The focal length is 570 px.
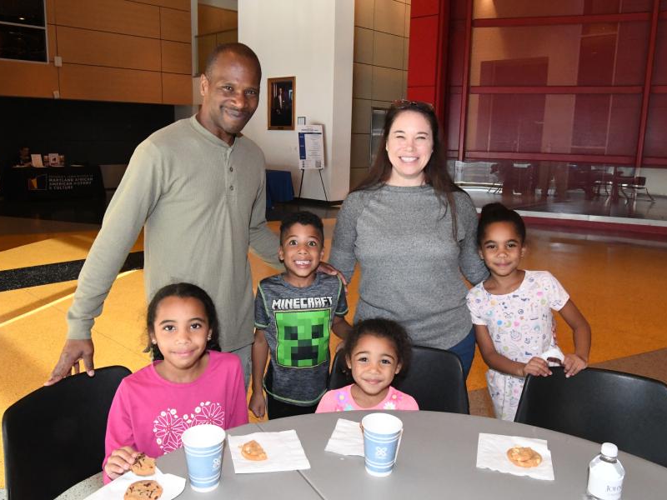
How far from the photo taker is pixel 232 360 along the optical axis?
1858 millimetres

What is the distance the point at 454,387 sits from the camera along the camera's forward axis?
78.1 inches

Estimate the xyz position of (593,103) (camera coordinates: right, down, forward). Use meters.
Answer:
(4.12, -2.32, 9.02)

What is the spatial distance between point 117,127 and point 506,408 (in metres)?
14.6

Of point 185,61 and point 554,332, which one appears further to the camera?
point 185,61

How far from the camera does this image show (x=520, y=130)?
9.46 m

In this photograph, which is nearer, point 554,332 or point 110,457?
point 110,457

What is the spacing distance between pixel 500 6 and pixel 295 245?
8575 mm

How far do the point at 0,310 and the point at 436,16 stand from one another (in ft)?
25.0

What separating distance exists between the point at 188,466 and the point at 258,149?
4.47 feet

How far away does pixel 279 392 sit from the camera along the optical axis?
7.14 feet

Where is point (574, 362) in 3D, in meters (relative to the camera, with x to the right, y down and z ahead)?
(0.81, 0.38, 1.90)

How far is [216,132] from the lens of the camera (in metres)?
2.00

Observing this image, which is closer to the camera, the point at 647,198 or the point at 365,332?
the point at 365,332

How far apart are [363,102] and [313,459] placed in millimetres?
11773

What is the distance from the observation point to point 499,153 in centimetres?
957

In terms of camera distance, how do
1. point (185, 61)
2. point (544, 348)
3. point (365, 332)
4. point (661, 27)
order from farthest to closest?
1. point (185, 61)
2. point (661, 27)
3. point (544, 348)
4. point (365, 332)

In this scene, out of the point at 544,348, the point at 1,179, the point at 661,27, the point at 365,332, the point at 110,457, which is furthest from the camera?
the point at 1,179

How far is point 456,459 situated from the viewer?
1.35 meters

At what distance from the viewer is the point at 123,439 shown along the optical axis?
5.41 feet

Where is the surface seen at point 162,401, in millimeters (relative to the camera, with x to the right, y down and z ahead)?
(-517, 458, 1704)

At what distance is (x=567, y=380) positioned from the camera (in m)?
1.91

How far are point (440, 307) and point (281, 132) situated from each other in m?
10.7
